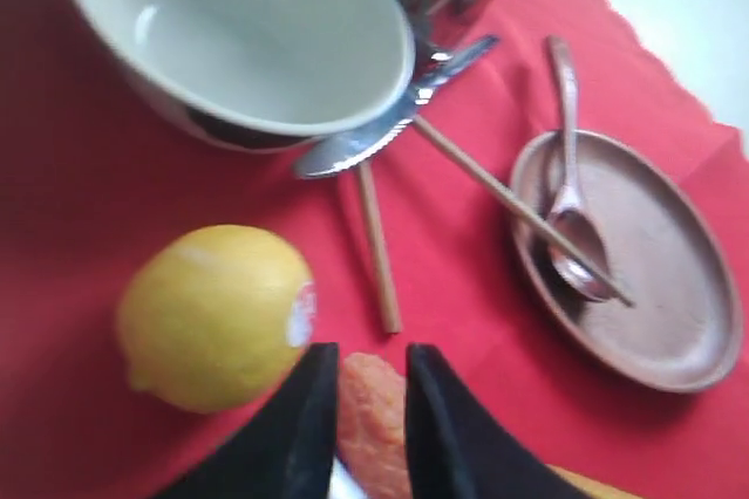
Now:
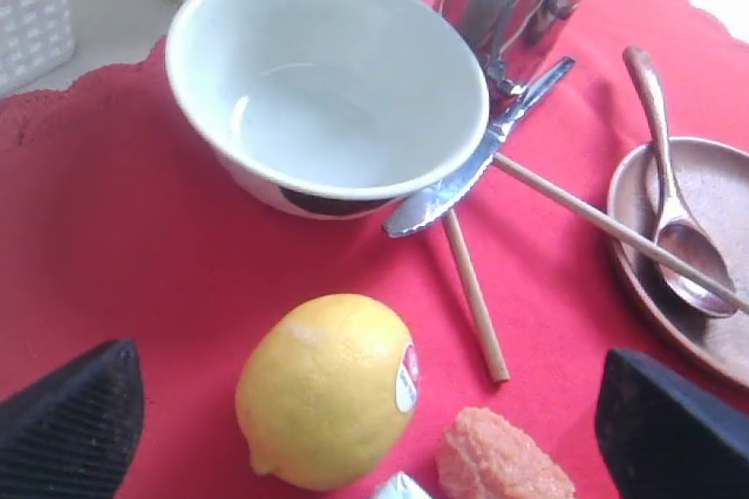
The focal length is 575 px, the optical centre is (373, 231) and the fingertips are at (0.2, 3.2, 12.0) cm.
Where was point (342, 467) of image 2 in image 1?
[225, 393]
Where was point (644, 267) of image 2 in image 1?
[535, 246]
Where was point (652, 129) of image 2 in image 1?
[560, 119]
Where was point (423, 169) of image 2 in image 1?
[339, 114]
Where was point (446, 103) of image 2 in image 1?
[368, 54]
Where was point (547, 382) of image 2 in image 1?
[435, 340]
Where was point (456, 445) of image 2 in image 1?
[341, 386]
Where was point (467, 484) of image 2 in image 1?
[347, 423]
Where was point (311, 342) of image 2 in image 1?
[203, 267]
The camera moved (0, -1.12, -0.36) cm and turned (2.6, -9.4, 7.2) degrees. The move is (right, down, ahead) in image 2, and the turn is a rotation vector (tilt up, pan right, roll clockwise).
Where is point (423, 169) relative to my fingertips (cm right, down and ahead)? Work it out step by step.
Match in image 1: (339, 114)
Lens distortion: small
With the camera's turn undone = (339, 114) rotated by (-2.6, 9.4, -7.2) degrees = (421, 140)
Disparity in y = 140 - 169 = -29 px
Pixels from centre = 140 - 231 = -91 px
Depth = (focal length × move down - pixels from centre × move ahead) / disparity = (575 × (-1.12) - (-91) × (-0.36)) / (-29) = (-644 - 32.76) / (-29) = -676.76 / (-29) = 23.3 cm
Right of the camera = (x - centre x) × depth / focal length = (423 - 373) × 23.3 / 575 = 2.0 cm
Down from the camera = (y - centre y) × depth / focal length = (169 - 231) × 23.3 / 575 = -2.5 cm
From the fingertips = (right, down, depth) - fingertips = (2.0, -2.5, 23.3) - (0.2, 3.2, 12.0) = (1.8, -5.7, 11.3) cm
Is that point where the fingertips would close? no
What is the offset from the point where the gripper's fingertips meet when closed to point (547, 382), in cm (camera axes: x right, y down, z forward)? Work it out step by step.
Match in image 1: (435, 340)
Lens distortion: small
With the camera's turn undone = (435, 340) rotated by (-2.6, 9.4, -7.2) degrees = (550, 356)
Disparity in y = 356 - 382 = -26 px
Pixels from centre = 356 - 231 = 125 px
Depth = (focal length × move down - pixels from centre × move ahead) / disparity = (575 × (-1.12) - 125 × (-0.36)) / (-26) = (-644 - (-45)) / (-26) = -599 / (-26) = 23.0 cm
Right of the camera = (x - centre x) × depth / focal length = (547 - 373) × 23.0 / 575 = 7.0 cm
Down from the camera = (y - centre y) × depth / focal length = (382 - 231) × 23.0 / 575 = 6.0 cm
From the fingertips = (right, down, depth) - fingertips = (7.0, 6.0, 23.0) - (0.2, 3.2, 12.0) = (6.8, 2.8, 11.0) cm
Is that point where the fingertips would close? no
